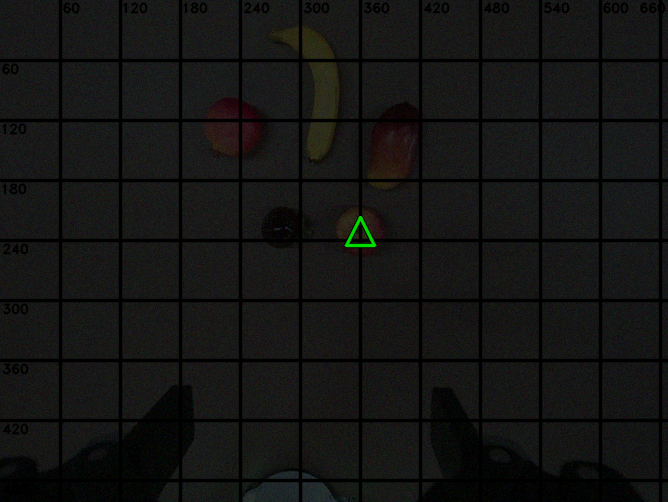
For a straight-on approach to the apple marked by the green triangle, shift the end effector 4.2 cm right and 6.0 cm up.
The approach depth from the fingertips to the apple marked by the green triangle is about 41.3 cm.
